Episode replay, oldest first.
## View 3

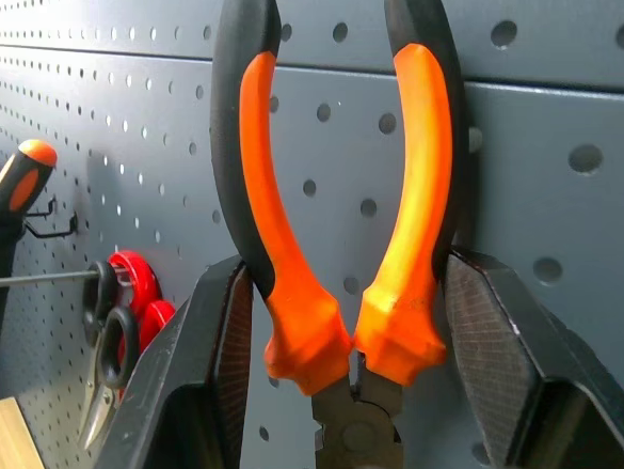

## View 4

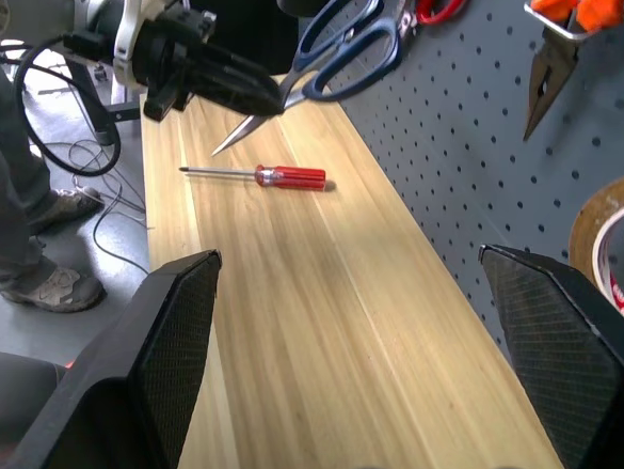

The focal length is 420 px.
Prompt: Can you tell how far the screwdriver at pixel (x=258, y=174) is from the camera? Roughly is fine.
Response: 504 millimetres

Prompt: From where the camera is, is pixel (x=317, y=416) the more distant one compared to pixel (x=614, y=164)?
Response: yes

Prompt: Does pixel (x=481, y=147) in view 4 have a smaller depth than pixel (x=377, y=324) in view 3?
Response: no

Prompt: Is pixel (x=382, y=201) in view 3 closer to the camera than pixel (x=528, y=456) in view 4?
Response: yes

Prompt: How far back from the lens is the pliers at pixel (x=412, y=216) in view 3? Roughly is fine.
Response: 89 millimetres

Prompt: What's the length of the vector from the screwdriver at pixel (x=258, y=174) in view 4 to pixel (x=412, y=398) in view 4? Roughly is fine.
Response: 296 millimetres

